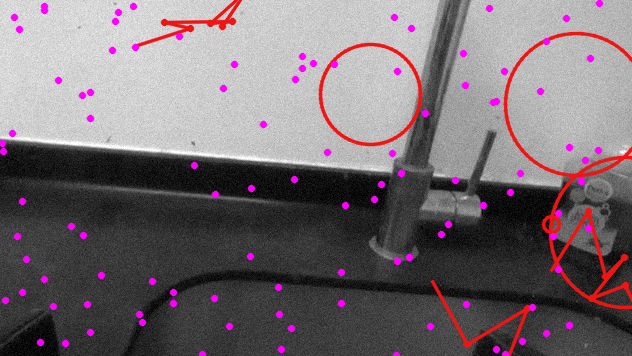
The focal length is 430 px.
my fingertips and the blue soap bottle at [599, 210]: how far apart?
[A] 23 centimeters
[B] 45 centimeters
B
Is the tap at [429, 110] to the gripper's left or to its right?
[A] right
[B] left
A
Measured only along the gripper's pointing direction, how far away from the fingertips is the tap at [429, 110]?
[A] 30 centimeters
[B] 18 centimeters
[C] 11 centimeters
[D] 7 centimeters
A
